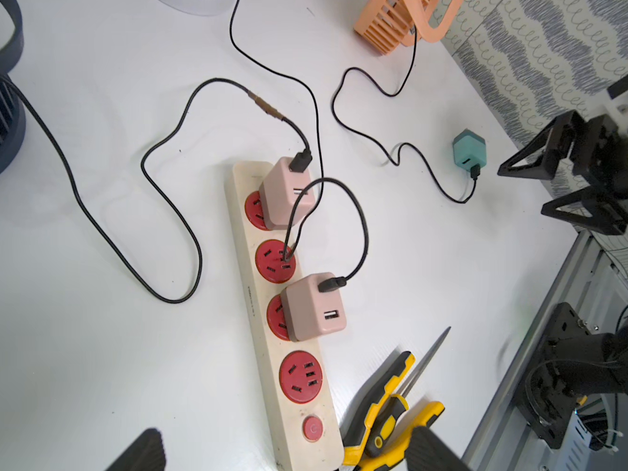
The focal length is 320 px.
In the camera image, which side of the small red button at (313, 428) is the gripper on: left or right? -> left
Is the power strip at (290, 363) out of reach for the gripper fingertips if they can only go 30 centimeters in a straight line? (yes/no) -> no
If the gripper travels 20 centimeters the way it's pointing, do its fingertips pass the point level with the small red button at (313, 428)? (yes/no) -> yes
